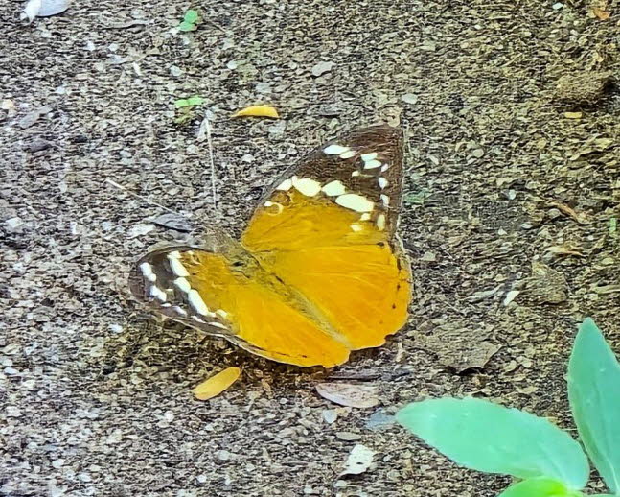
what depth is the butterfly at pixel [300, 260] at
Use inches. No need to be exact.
I'd estimate 12 in.
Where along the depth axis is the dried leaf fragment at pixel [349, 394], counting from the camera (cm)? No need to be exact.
It's about 29 cm away.
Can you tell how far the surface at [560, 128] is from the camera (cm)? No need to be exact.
Somewhere near 34 cm.
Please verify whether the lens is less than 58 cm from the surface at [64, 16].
yep
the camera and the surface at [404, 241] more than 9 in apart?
yep
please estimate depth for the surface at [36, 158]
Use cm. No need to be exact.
Roughly 34 cm from the viewpoint.
